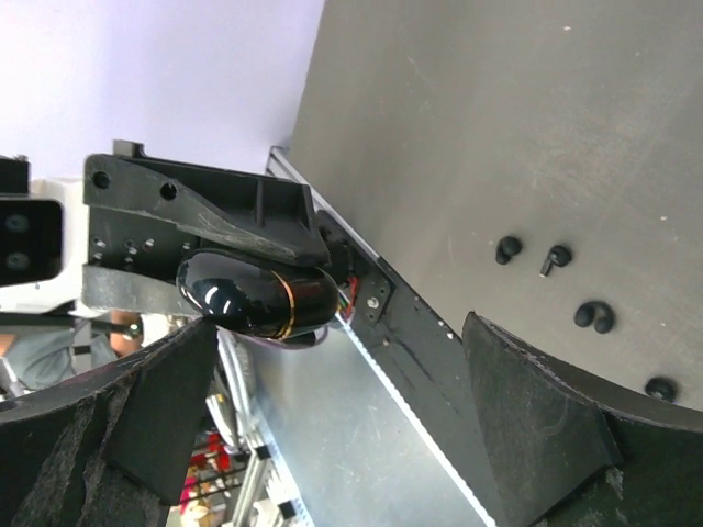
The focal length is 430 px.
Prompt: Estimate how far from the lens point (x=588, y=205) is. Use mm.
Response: 331

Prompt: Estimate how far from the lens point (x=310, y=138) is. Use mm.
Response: 674

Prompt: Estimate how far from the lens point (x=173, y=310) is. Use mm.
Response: 190

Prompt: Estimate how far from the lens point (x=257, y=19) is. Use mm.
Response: 635

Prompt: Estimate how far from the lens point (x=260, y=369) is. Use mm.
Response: 859

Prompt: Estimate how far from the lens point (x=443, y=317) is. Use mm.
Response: 460

